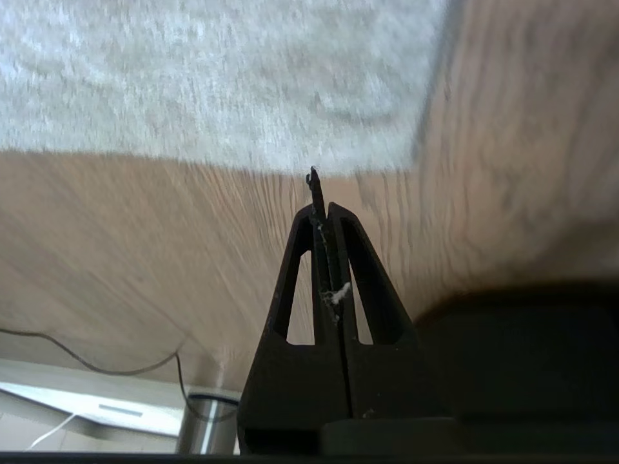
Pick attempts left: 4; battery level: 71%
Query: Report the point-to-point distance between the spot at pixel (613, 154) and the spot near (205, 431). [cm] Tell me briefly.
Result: It comes to 117.2 cm.
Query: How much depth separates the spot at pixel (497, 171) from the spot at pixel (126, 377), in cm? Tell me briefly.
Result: I'd say 89.7 cm.
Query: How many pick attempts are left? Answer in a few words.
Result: 4 pick attempts
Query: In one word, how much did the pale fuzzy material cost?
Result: Unknown
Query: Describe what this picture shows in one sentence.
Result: A black gripper points at a wooden surface with a pale grey, fuzzy cloth or mat lying on it, and a thin dark cable is at the lower left.
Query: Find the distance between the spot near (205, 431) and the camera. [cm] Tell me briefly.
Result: 115.7 cm or so.
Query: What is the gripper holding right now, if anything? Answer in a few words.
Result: No object that I can see.
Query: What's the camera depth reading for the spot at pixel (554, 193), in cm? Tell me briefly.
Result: The spot at pixel (554, 193) sits about 36.1 cm away.
